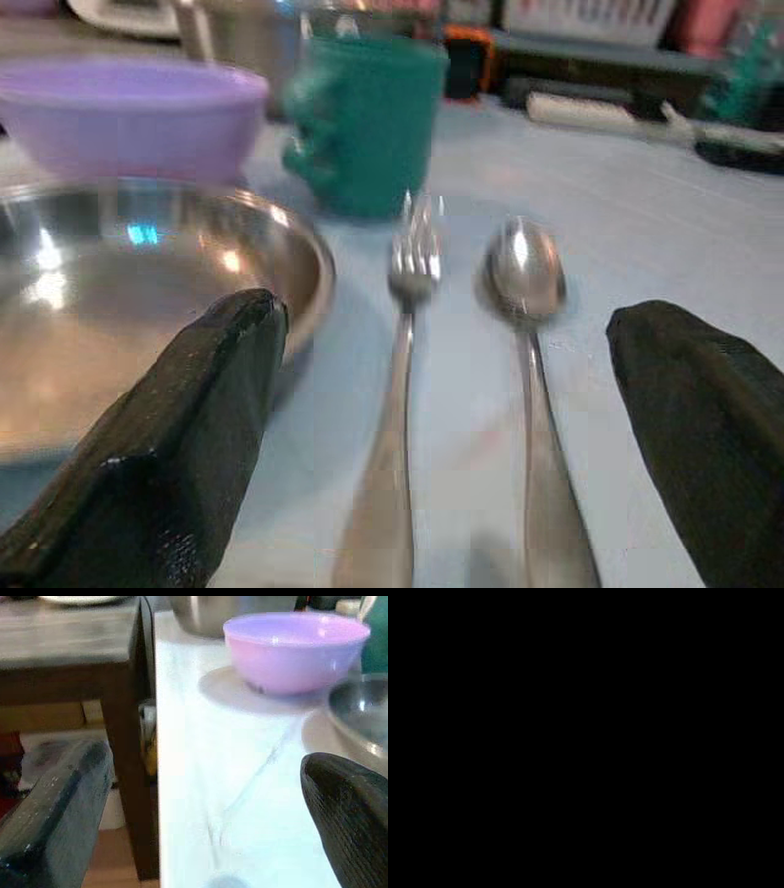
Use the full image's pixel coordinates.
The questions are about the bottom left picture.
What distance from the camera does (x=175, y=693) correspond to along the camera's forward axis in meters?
0.330

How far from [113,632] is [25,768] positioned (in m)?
0.595

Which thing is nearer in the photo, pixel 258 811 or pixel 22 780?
pixel 258 811

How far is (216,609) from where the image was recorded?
18.80 inches

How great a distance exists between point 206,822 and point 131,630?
482mm

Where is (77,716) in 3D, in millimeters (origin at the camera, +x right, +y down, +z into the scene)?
(-412, -89, 1031)

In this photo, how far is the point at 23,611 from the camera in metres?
0.749

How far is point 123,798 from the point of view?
0.682 metres

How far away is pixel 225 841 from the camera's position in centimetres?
16.3

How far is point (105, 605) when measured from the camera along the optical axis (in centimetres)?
76.6

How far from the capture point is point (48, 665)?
1.495ft

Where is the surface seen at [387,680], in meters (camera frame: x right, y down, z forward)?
(0.176, -0.056, 0.270)

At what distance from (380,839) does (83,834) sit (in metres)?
0.070

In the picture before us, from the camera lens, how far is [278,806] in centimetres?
18.5

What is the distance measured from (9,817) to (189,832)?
11.8 centimetres

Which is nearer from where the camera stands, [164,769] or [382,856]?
[382,856]

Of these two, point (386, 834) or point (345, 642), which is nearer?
point (386, 834)
